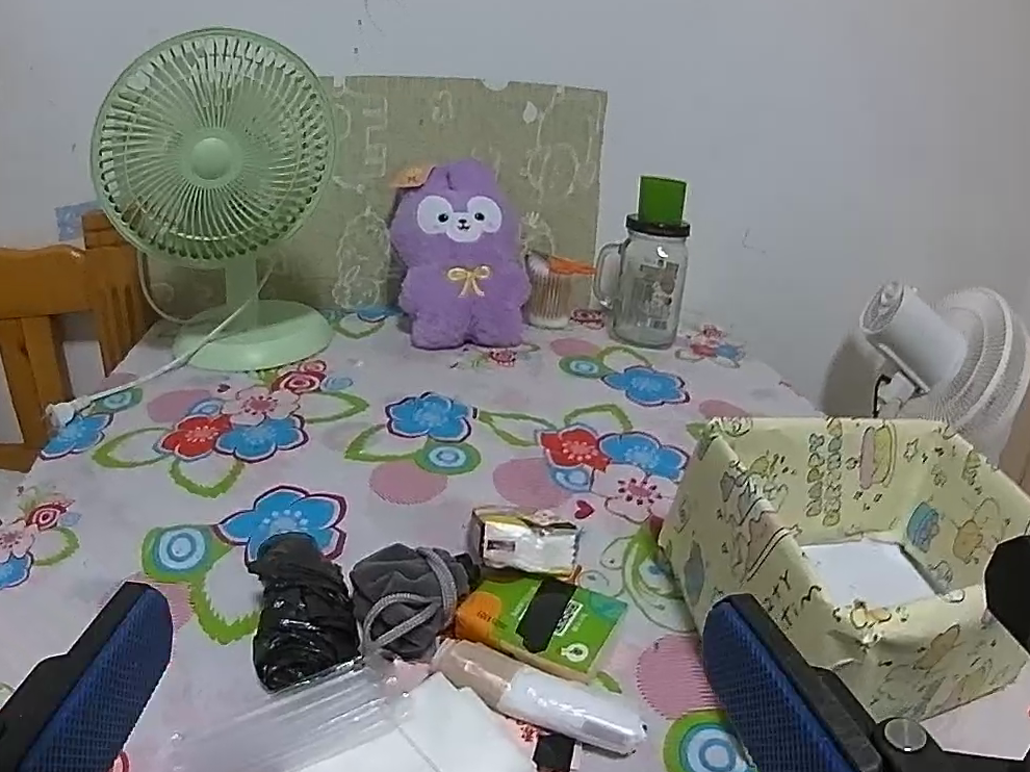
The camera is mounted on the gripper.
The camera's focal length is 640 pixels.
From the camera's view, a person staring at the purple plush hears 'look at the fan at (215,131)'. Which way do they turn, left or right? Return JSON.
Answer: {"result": "left"}
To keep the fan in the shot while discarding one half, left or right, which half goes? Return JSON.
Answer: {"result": "right"}
